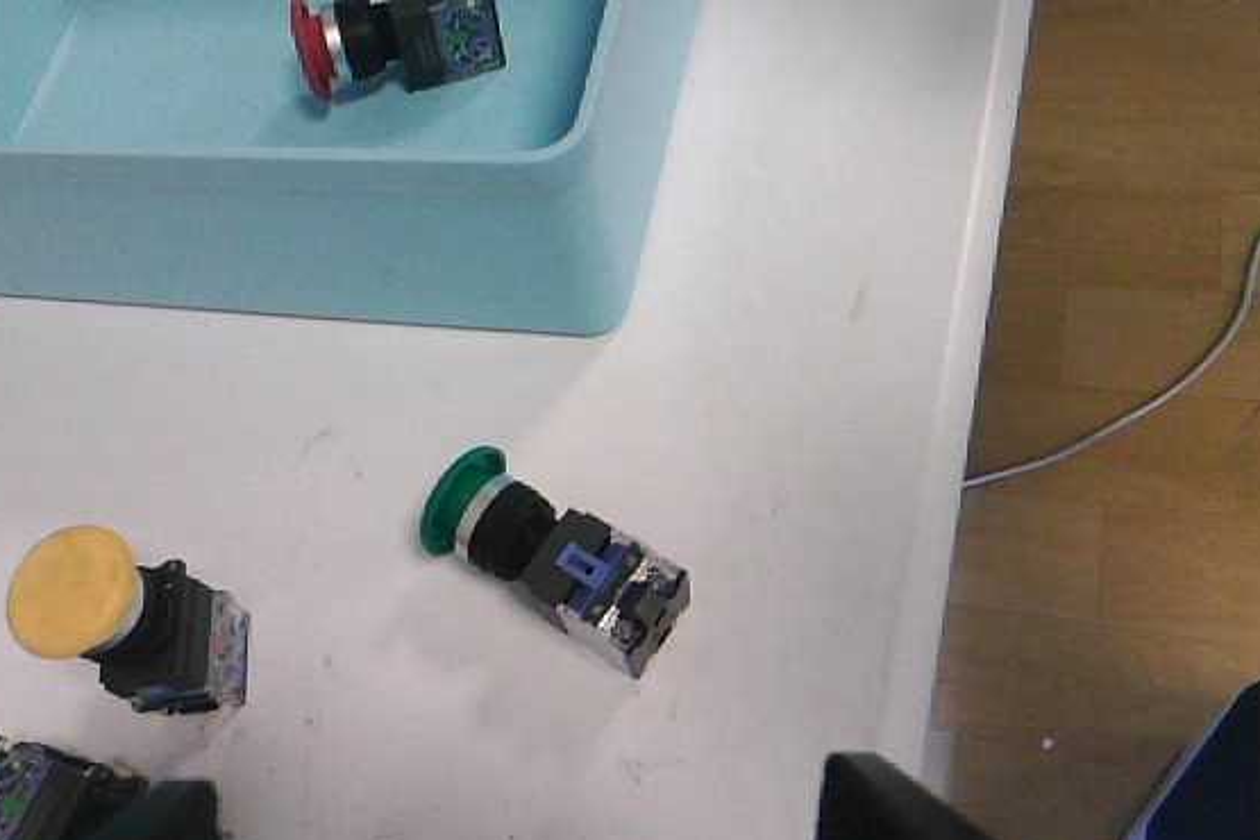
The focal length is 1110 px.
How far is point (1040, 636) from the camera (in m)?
1.065
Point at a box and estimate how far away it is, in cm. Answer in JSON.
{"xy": [62, 148], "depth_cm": 33.8}
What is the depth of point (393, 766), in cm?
33.6
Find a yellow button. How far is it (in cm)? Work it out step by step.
Pixel: (73, 589)
Opposite edges: (10, 591), (137, 591)
Size in the image = 137 - 10 = 127 px
True size ≈ 3.6 cm
Depth = focal length * true size / size in the image = 1110 * 3.6 / 127 = 31.5 cm
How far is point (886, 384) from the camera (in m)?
0.346
